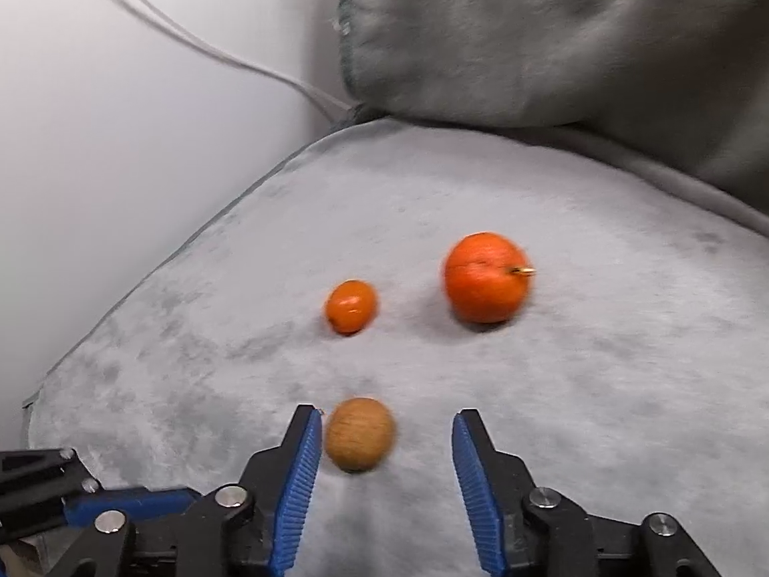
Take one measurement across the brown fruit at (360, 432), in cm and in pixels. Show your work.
Actual size ≈ 2.9 cm
Edge pixels: (360, 398), (360, 471)
Apparent size = 471 - 398 = 73 px
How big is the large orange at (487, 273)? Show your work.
Actual size ≈ 4.1 cm
Edge pixels: (464, 320), (505, 238)
Apparent size = √((505 - 464)² + (320 - 238)²) = 92 px
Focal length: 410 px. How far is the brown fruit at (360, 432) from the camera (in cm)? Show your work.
Distance from the camera = focal length · actual size / apparent size = 410 · 2.9 / 73 = 16.3 cm
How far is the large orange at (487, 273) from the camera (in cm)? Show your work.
Distance from the camera = focal length · actual size / apparent size = 410 · 4.1 / 92 = 18.3 cm
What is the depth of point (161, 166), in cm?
29.3
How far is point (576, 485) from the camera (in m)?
0.129
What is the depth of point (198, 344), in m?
0.233
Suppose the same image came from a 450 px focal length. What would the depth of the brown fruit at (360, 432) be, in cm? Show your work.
Distance from the camera = focal length · actual size / apparent size = 450 · 2.9 / 73 = 17.9 cm
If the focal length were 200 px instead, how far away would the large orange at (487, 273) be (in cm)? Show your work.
Distance from the camera = focal length · actual size / apparent size = 200 · 4.1 / 92 = 8.9 cm
